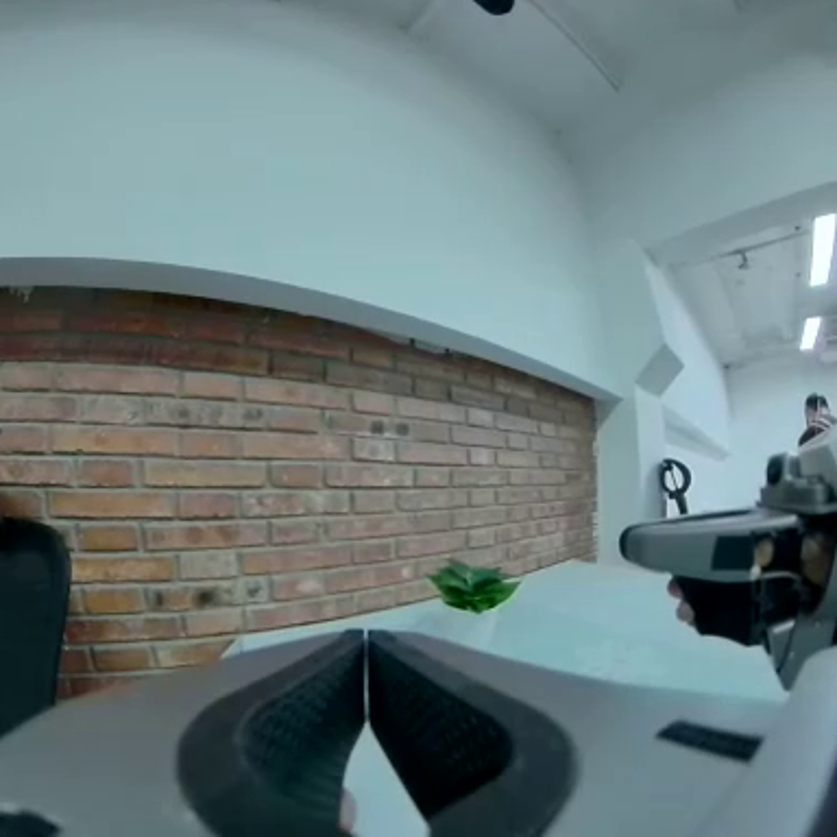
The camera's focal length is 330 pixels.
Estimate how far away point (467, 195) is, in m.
0.797
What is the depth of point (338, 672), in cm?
9.2
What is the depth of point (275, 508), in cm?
64.6
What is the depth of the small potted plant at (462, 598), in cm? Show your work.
True span: about 13.0 cm
Opposite edges: (430, 580), (495, 616)
Span in the image = sqrt((495 - 430)^2 + (616 - 580)^2) = 74 px
Distance from the camera = focal length * true span / span in the image = 330 * 13.0 / 74 = 58.0 cm
